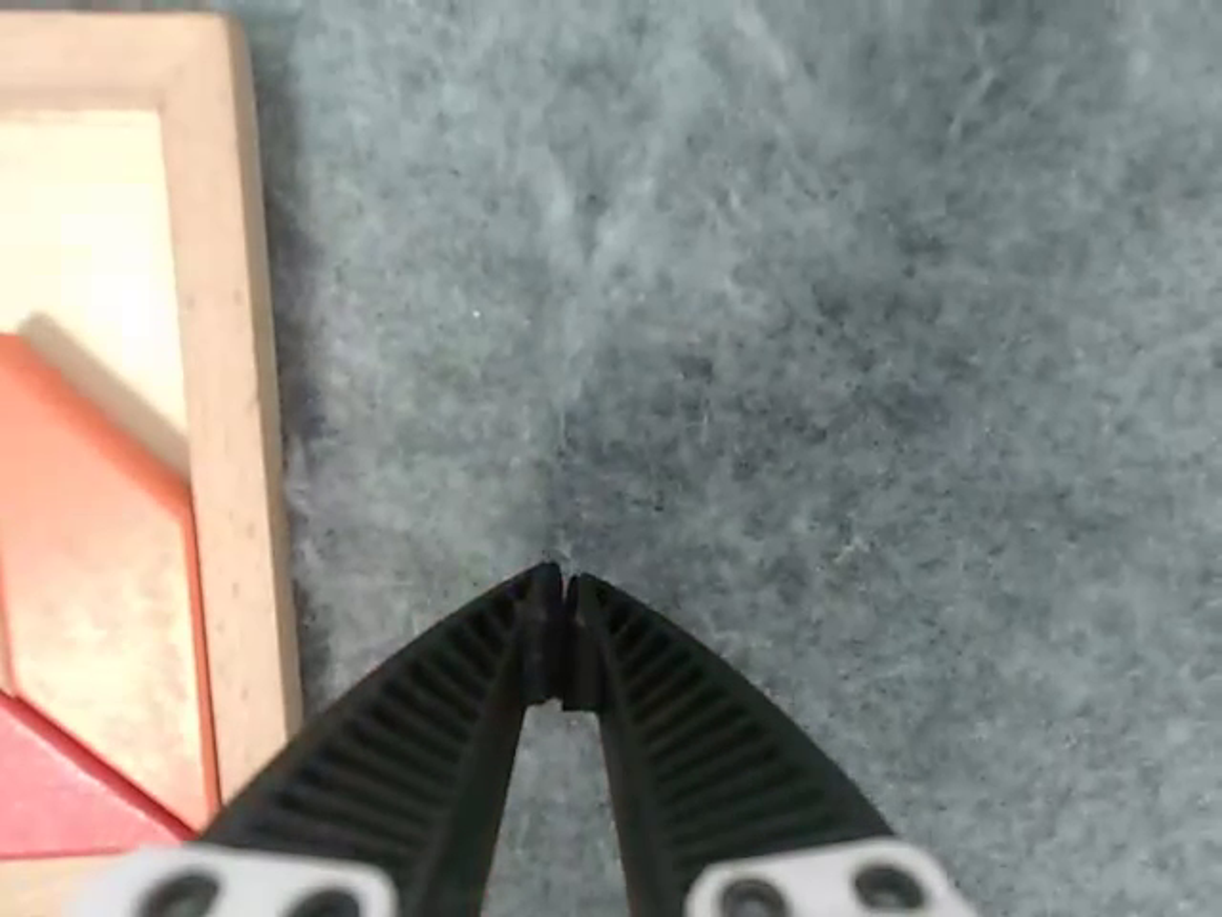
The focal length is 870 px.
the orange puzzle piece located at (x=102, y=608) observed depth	12.6 cm
